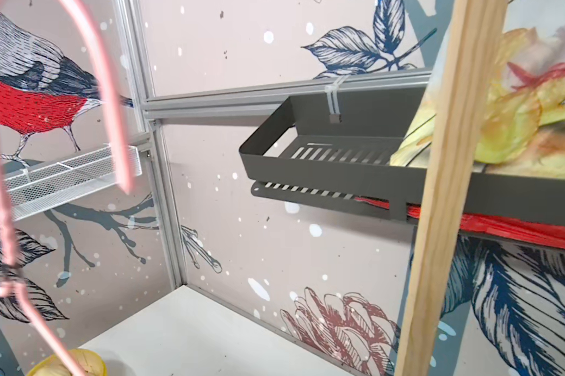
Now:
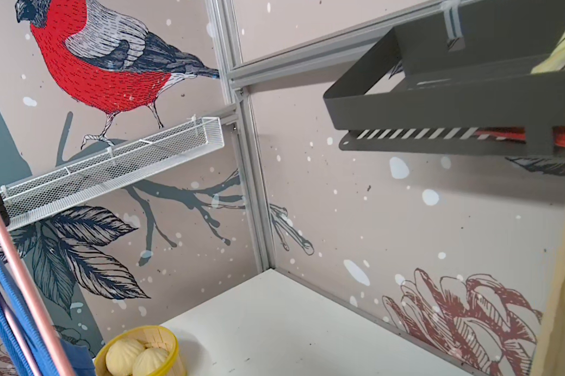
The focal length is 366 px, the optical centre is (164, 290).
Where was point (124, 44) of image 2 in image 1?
[39, 65]
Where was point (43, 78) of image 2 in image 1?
out of view
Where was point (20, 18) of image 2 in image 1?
out of view
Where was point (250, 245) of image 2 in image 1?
[164, 263]
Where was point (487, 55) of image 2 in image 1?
[356, 130]
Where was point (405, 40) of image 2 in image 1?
[298, 108]
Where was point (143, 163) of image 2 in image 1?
[59, 186]
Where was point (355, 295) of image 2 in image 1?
[258, 309]
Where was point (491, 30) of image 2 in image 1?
[359, 113]
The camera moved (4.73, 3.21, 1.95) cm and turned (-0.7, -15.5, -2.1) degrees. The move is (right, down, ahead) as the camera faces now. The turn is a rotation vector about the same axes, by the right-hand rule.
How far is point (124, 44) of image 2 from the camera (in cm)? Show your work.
Match in image 1: (39, 65)
Lens distortion: small, but non-square pixels can throw off triangulation
Depth by eye: about 70.6 cm
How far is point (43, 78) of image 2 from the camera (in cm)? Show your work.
Match in image 1: out of view, so can't triangulate
Depth by eye: about 68.1 cm
